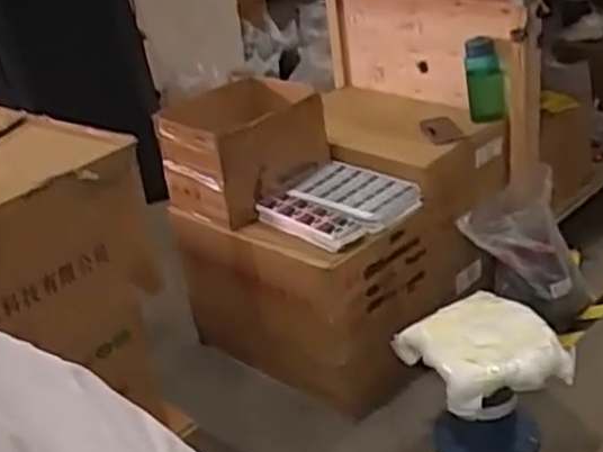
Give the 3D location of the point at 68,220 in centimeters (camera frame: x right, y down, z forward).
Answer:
(-36.9, -0.8, 129.3)

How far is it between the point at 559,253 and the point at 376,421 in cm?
63.8

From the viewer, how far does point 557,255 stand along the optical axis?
2.06 metres

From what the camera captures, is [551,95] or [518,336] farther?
[551,95]

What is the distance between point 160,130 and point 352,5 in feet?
2.48

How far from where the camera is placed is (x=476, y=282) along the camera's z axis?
217.5cm

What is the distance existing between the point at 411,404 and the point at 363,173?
0.59m

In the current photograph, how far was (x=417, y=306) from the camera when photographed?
2069 millimetres

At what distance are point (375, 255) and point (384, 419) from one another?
45.5cm

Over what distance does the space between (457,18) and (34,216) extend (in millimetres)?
1277

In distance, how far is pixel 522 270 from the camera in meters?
2.10

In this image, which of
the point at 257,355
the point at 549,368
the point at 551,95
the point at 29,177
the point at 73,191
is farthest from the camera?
the point at 551,95

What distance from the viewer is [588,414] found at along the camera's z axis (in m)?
1.89

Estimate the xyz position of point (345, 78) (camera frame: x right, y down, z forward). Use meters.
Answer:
(0.135, -0.447, 2.456)

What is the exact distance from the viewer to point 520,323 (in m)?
1.70

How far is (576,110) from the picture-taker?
97.30 inches

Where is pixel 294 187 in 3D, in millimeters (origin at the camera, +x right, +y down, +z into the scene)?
(-18, -97, 2043)

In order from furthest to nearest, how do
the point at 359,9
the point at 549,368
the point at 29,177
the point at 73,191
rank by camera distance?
1. the point at 359,9
2. the point at 549,368
3. the point at 29,177
4. the point at 73,191

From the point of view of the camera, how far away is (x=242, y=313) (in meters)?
1.97

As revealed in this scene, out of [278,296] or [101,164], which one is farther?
[278,296]

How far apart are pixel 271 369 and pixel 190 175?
0.53 metres

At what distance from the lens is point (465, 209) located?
2057 millimetres

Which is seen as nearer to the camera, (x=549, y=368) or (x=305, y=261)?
(x=549, y=368)
